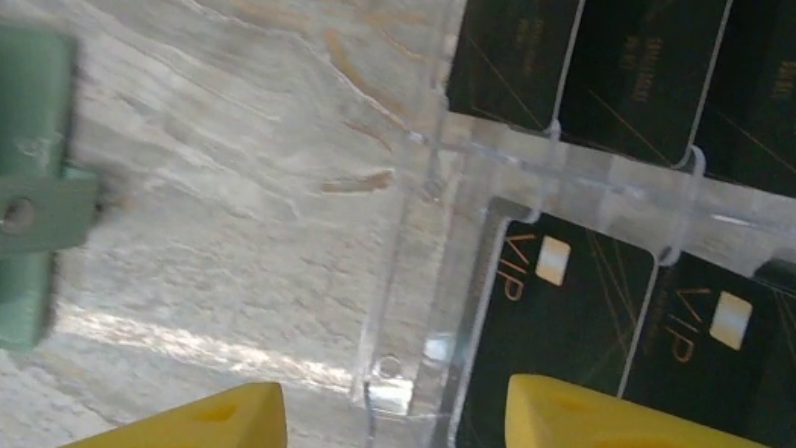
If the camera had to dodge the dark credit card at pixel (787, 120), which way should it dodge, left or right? left
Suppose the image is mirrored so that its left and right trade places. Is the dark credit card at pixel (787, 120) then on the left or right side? left
